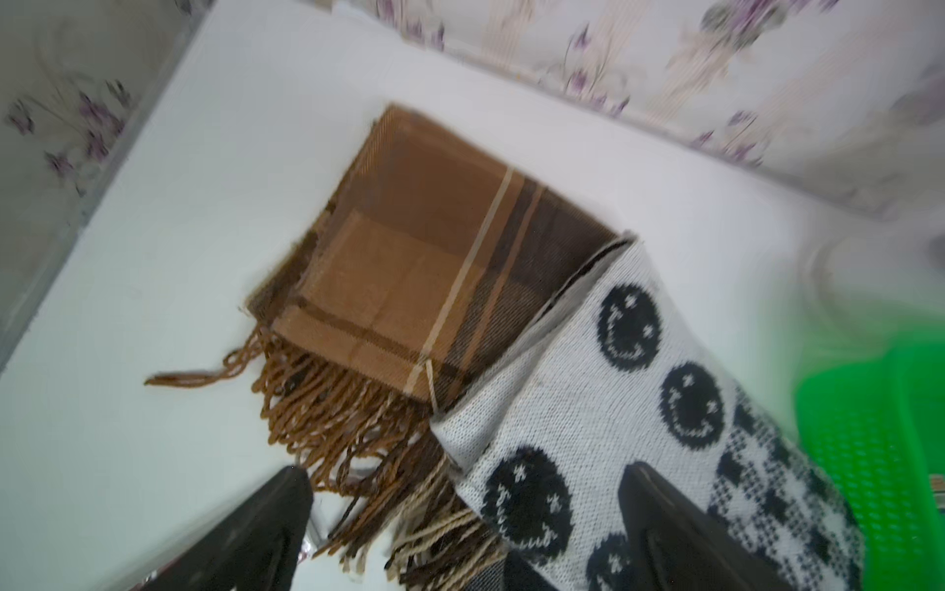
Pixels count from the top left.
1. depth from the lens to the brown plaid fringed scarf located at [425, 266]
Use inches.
The camera sees the brown plaid fringed scarf located at [425, 266] at a depth of 11.2 in.
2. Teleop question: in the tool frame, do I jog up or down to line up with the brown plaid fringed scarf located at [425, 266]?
For pointing at the brown plaid fringed scarf located at [425, 266], the required vertical shift in the end effector's frame is down.
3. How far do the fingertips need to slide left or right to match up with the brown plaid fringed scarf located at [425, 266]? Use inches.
For the fingers to line up with the brown plaid fringed scarf located at [425, 266], the hand should shift 1.5 in left.
